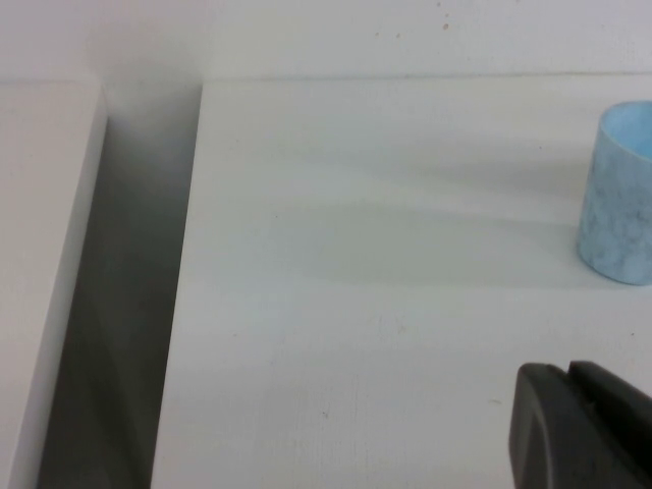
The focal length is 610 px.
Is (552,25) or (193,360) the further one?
(552,25)

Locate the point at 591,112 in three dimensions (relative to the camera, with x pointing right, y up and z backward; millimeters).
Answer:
(238, 124, -549)

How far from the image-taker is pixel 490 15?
0.575 metres

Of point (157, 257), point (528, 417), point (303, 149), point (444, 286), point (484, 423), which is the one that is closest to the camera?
point (528, 417)

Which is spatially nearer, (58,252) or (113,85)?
(58,252)

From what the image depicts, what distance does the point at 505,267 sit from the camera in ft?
1.265

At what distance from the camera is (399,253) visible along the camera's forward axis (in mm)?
396

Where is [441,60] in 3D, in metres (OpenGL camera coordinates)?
(0.116, 0.187, -0.599)

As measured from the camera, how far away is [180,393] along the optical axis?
311 mm

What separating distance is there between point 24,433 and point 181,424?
3.11 inches

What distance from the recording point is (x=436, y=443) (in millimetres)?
288

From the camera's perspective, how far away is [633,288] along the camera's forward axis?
370 mm

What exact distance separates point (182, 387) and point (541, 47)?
481 millimetres

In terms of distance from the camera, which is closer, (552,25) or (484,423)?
(484,423)

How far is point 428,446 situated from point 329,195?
21.2 cm

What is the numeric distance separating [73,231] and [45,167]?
0.258ft

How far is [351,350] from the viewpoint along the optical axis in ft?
1.090

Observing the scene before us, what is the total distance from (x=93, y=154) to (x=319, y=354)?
0.293 meters

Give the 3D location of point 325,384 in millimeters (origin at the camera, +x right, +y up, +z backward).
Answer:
(2, -67, -315)

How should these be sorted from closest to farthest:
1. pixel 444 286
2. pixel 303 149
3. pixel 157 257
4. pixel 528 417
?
pixel 528 417 → pixel 444 286 → pixel 303 149 → pixel 157 257

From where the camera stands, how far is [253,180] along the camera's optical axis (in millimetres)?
462

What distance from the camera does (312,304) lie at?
0.360 meters

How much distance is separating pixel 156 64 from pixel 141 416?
0.468 metres
